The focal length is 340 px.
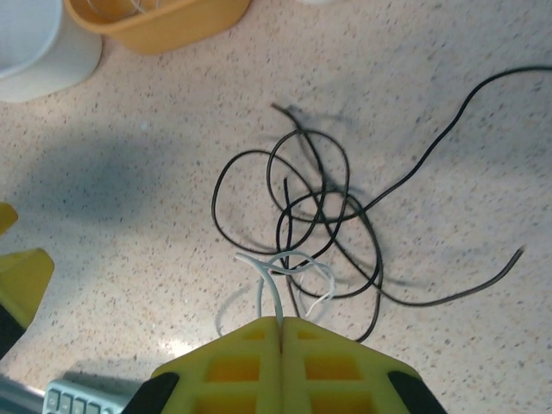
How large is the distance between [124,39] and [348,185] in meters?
0.232

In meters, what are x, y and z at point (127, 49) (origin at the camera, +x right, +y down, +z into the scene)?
(-0.155, -0.166, 0.346)

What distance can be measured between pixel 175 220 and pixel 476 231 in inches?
10.05

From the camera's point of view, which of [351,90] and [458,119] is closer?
[458,119]

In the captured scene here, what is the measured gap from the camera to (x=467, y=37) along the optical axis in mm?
269

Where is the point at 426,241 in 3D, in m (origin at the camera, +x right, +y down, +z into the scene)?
(0.117, 0.024, 0.264)

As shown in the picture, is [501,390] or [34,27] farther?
[34,27]

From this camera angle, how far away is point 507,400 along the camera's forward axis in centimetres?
24.2

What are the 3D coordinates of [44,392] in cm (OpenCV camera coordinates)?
(-23.4, 18.3, 33.6)

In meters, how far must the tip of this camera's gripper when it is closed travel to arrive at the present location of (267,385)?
0.034

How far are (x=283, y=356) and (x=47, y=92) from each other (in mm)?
400

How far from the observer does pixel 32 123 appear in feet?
1.206

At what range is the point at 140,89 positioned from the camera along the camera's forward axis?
338mm

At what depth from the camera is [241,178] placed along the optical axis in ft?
1.000

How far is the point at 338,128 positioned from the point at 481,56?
0.406 ft

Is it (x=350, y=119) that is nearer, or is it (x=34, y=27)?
(x=350, y=119)

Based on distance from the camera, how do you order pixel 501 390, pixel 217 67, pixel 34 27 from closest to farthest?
pixel 501 390 < pixel 217 67 < pixel 34 27

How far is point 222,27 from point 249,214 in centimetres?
17.4

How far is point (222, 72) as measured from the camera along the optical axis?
0.318 meters

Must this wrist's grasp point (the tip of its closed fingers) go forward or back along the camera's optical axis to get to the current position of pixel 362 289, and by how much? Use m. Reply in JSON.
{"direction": "forward", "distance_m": 0.177}

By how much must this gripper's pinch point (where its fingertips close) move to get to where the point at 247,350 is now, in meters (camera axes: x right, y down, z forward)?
(-0.008, -0.004, -0.021)

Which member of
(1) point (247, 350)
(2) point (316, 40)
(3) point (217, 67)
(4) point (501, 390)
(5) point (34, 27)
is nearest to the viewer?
(1) point (247, 350)

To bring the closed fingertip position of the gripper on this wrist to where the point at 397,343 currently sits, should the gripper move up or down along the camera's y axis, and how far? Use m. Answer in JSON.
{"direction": "down", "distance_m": 0.070}

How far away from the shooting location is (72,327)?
0.334m

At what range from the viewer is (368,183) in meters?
0.278

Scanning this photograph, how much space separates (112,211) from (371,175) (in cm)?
24.9

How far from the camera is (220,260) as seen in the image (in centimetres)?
30.3
